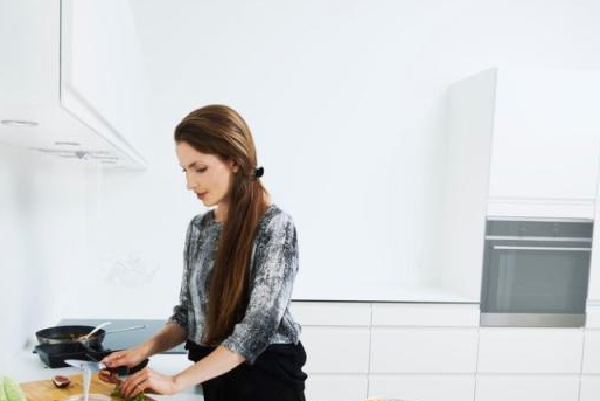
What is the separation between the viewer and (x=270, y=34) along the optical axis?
146 inches

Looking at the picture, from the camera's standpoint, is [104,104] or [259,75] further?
[259,75]

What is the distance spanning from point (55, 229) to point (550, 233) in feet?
8.21

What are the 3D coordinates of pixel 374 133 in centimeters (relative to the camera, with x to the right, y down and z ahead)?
(42, -37, 384)

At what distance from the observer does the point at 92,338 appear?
1.96m

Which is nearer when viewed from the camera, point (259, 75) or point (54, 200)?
point (54, 200)

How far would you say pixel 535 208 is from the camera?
3505 millimetres

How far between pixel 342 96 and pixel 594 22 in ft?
5.07

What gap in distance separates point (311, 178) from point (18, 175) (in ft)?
6.66

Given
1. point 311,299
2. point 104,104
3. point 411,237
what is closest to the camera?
point 104,104

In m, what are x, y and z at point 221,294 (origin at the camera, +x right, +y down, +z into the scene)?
(-0.21, 0.25, 1.72)

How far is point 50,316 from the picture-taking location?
8.35 ft

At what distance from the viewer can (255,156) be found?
1.75m

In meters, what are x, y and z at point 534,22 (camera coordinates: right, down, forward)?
(1.33, -1.00, 4.01)

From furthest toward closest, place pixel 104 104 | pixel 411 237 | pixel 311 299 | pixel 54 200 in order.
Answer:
pixel 411 237
pixel 311 299
pixel 54 200
pixel 104 104

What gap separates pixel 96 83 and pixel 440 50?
306 centimetres

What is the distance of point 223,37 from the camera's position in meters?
3.64

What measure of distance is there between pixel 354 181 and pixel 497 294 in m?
1.00

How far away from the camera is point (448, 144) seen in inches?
154

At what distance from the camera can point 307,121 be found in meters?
3.76

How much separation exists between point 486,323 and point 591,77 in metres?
1.35

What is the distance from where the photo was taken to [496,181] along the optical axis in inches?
136
